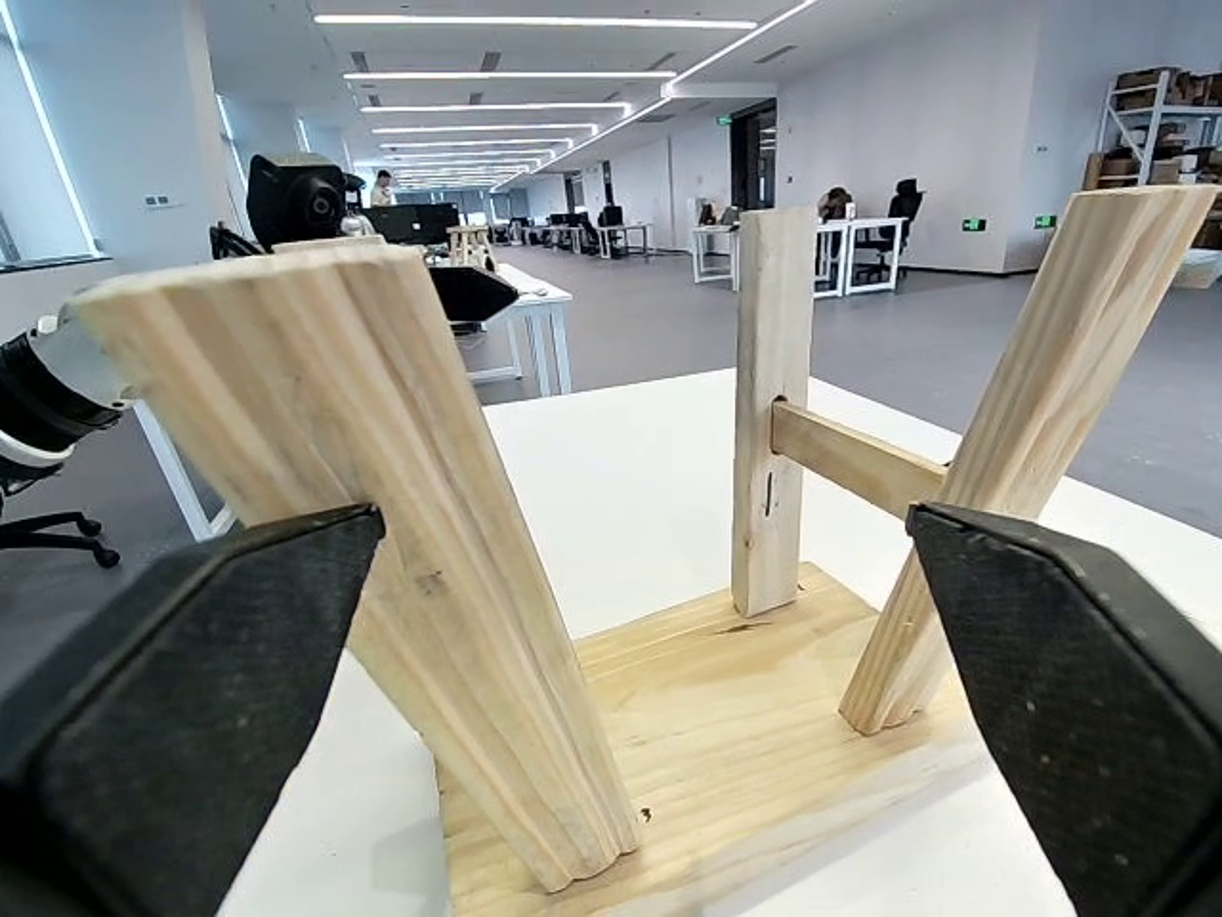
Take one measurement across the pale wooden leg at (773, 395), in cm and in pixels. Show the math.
True size ≈ 20.4 cm
Edge pixels: (766, 611), (779, 211)
Size in pixels = √((779 − 766)² + (611 − 211)²) = 400 px
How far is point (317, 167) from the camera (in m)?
0.279
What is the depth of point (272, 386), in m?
0.093
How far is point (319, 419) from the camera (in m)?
0.098
